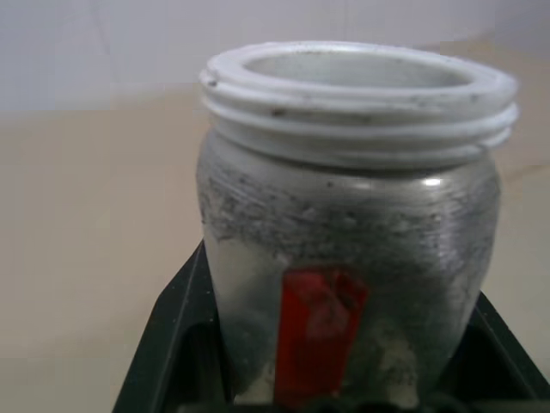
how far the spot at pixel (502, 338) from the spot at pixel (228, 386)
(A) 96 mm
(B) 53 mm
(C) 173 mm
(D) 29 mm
(B)
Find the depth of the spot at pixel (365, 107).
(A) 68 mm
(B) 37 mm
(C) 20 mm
(A)
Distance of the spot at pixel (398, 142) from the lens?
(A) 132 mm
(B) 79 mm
(B)
